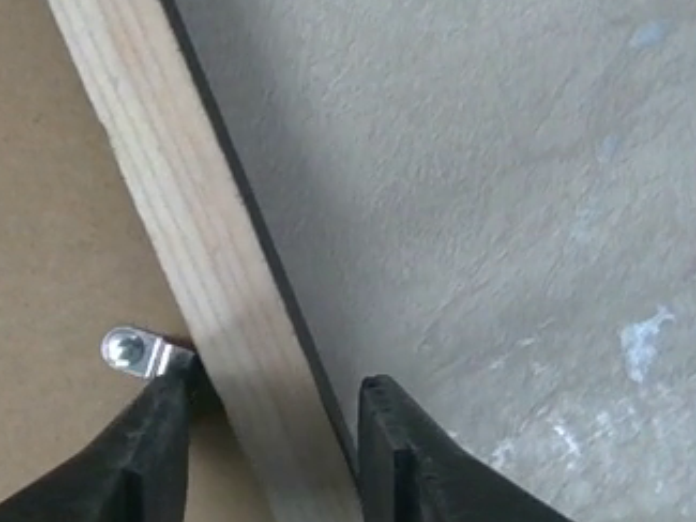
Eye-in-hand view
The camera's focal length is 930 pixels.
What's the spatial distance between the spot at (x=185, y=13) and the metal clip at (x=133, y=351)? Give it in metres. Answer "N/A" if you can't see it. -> approximately 0.056m
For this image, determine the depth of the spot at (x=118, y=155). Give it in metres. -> approximately 0.139m
